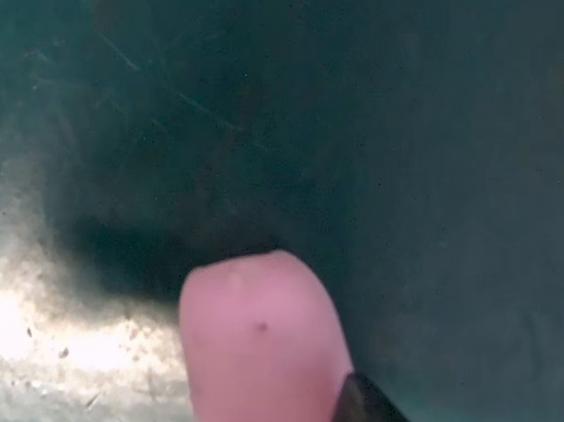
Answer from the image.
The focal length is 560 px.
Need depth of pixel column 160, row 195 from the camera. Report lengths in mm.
About 124 mm

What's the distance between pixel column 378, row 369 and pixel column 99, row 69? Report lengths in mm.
About 84 mm

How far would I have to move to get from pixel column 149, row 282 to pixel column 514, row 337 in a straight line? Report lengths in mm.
About 73 mm

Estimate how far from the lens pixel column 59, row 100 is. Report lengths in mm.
About 116 mm

